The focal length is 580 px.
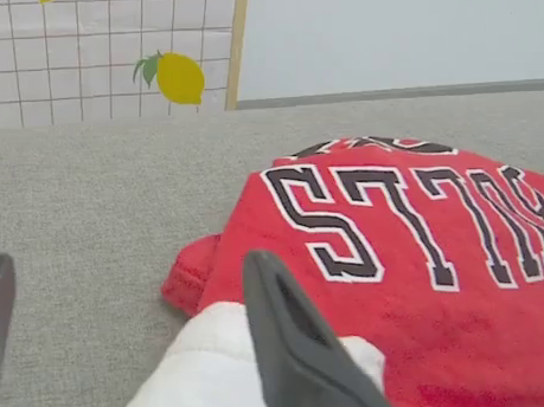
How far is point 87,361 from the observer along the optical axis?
0.688 ft

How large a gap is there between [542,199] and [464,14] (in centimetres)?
111.3

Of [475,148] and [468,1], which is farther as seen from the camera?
[468,1]

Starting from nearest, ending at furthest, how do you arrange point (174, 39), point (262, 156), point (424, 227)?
point (424, 227) → point (262, 156) → point (174, 39)

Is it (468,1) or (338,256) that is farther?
(468,1)

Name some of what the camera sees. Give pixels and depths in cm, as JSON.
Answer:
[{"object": "garment", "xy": [485, 322], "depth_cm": 23.1}]

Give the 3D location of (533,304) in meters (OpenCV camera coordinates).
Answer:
(0.096, 0.039, 0.251)

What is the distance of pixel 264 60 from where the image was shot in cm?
119.5

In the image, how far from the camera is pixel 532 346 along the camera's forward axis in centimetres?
23.6

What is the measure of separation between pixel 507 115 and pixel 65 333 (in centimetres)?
39.6

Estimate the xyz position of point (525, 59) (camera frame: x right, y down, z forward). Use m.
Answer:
(0.530, -0.311, 1.450)

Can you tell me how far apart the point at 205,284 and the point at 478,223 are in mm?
113

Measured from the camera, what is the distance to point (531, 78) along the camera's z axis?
4.851 feet

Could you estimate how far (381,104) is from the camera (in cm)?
49.9

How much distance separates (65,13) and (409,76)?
0.784 m

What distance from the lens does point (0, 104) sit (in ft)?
2.766

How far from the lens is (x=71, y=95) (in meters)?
0.883

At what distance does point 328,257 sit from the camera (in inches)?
8.87
